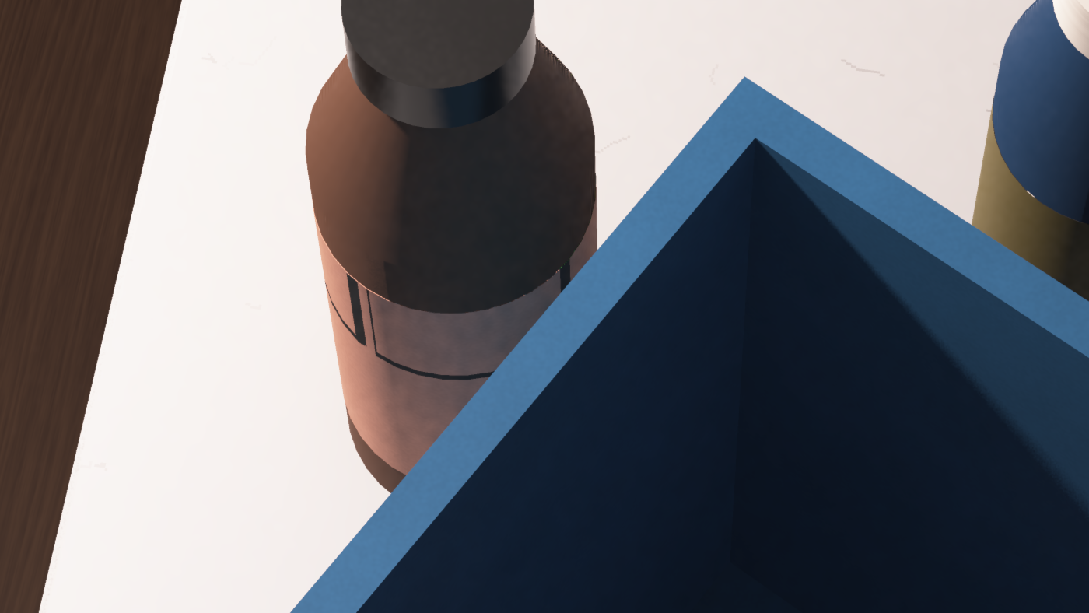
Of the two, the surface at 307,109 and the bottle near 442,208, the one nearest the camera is the bottle near 442,208.
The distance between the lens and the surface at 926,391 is 24 in.
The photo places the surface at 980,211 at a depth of 28 in.
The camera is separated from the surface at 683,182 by 22 in.
